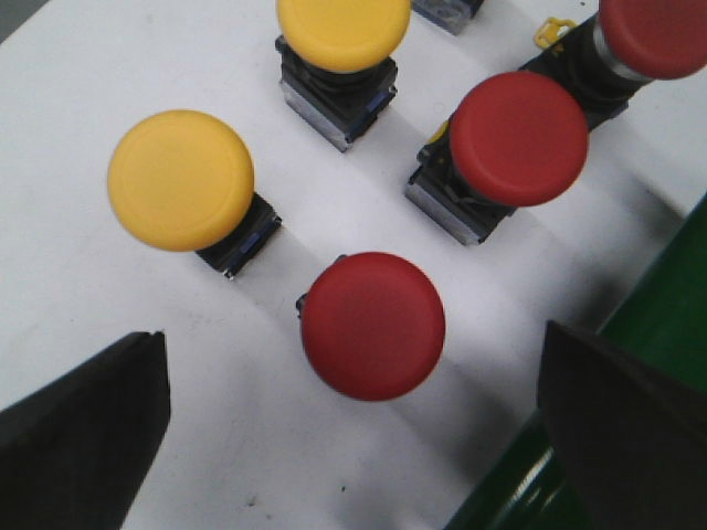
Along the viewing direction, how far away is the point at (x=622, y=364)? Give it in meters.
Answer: ~0.082 meters
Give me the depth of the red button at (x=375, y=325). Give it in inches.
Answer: ~5.5 inches
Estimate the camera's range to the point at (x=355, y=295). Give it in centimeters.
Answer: ~14.1 centimeters
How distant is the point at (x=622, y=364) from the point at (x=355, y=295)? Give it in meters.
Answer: ~0.071 meters
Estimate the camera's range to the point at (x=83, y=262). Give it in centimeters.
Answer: ~21.2 centimeters
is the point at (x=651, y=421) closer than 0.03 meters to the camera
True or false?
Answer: false
